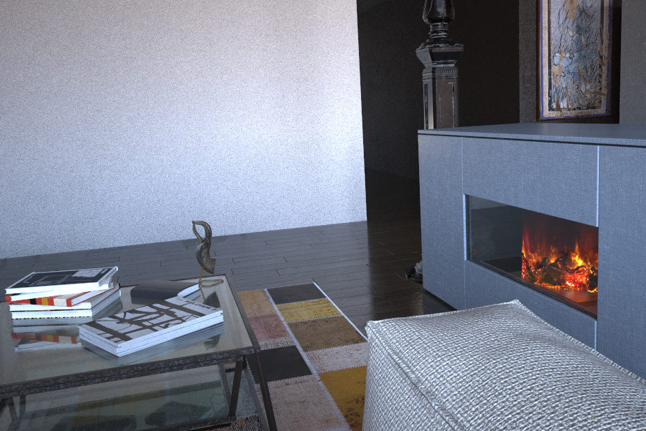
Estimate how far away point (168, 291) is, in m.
1.991
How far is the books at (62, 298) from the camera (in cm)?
188.4
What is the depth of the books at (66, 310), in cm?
191.5
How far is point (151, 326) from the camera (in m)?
1.647
